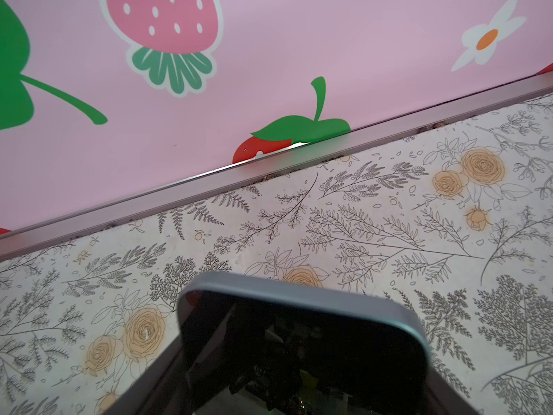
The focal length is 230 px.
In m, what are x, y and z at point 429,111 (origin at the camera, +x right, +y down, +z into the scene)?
(0.184, -0.108, 0.264)

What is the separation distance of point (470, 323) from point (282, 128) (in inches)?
9.36

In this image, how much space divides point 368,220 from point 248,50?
17.4cm

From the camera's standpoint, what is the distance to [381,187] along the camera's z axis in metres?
0.232

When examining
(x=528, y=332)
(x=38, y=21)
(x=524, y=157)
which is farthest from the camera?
(x=524, y=157)

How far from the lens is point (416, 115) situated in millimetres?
265

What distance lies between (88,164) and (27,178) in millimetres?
58

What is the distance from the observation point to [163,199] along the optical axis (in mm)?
277

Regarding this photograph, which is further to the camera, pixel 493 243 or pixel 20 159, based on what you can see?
pixel 20 159

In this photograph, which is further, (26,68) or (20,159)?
(20,159)

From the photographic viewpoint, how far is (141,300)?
23.4 centimetres

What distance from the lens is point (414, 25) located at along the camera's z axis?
7.35 inches

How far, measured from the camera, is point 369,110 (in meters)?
0.261

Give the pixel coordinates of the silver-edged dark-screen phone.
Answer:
[300,341]

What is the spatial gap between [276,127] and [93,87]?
156 mm

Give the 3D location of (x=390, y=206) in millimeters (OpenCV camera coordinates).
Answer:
(113, -1, 224)

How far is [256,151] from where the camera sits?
0.281 meters

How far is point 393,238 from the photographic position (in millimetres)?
213
